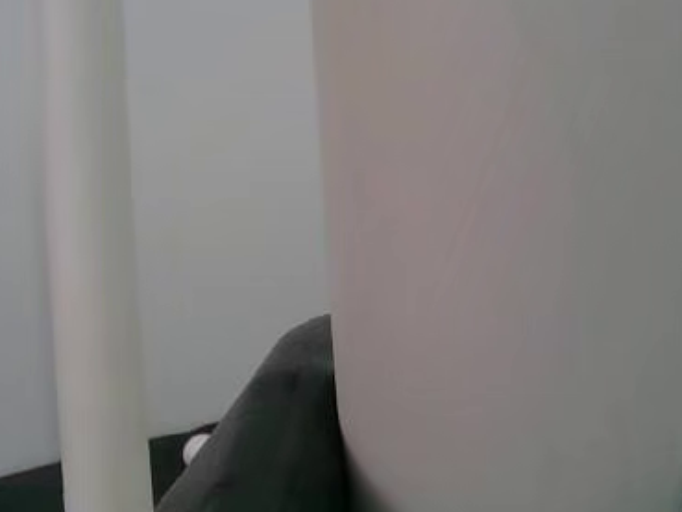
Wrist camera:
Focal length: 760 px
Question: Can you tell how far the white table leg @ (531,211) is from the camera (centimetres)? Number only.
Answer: 5.4

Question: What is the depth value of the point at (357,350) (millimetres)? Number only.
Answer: 63

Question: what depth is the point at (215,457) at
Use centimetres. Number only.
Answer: 6.2

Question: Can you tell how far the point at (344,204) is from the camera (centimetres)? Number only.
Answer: 6.2

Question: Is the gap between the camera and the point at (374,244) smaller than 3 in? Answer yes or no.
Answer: yes

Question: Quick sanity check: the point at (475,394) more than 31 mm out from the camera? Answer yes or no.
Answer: yes

